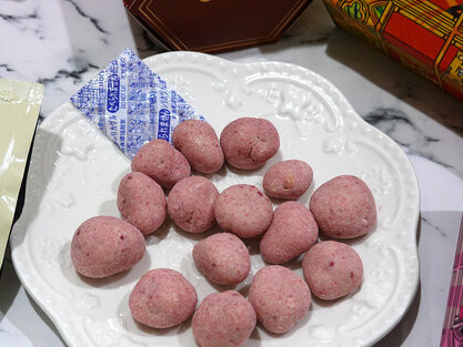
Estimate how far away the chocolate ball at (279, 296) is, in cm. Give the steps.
Edge pixels: (279, 265), (279, 335)
Real size ≈ 3.0 cm
Size in the image = 335 - 265 = 70 px
Focal length ≈ 1010 px
Distance from the camera = focal length · real size / size in the image = 1010 · 3.0 / 70 = 43.3 cm
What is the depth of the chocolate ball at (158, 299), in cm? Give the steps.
Edge pixels: (128, 299), (197, 299)
Real size ≈ 3.0 cm
Size in the image = 197 - 128 = 69 px
Distance from the camera = focal length · real size / size in the image = 1010 · 3.0 / 69 = 43.9 cm
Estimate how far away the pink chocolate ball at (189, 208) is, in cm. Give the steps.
Edge pixels: (193, 175), (194, 234)
Real size ≈ 2.7 cm
Size in the image = √((194 - 193)² + (234 - 175)²) = 59 px
Distance from the camera = focal length · real size / size in the image = 1010 · 2.7 / 59 = 46.2 cm
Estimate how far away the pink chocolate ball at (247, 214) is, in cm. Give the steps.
Edge pixels: (214, 211), (273, 211)
Real size ≈ 2.7 cm
Size in the image = 273 - 214 = 59 px
Distance from the camera = focal length · real size / size in the image = 1010 · 2.7 / 59 = 46.2 cm
